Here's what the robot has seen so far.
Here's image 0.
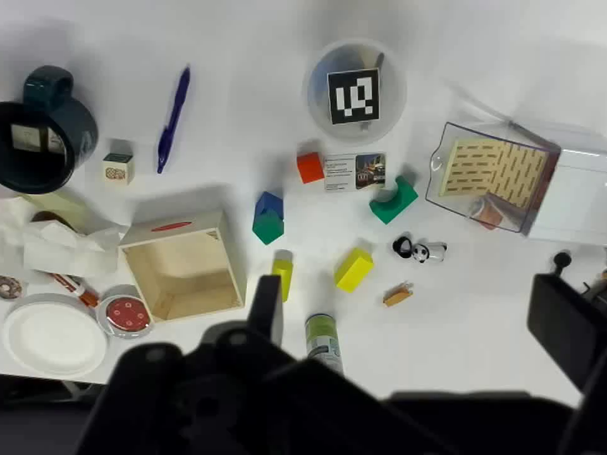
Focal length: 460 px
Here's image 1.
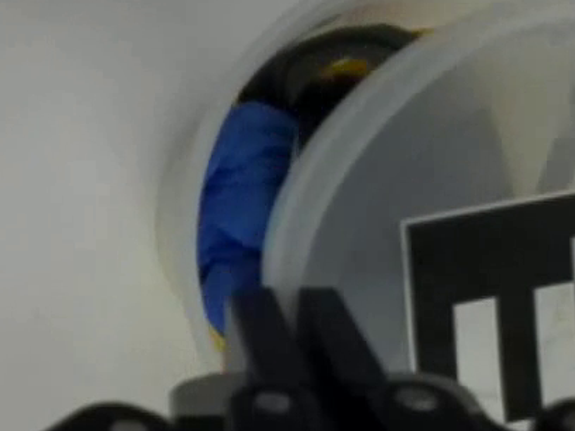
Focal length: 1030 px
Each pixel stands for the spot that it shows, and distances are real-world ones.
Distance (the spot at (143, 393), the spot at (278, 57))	9.6cm
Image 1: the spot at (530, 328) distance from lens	20.3cm
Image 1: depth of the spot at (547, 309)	20.3cm
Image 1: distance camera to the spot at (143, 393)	27.6cm
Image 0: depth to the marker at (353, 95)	50.3cm
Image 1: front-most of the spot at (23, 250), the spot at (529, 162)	The spot at (529, 162)
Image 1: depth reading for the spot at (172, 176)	27.7cm
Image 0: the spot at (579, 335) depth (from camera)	12.8cm
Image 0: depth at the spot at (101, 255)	65.4cm
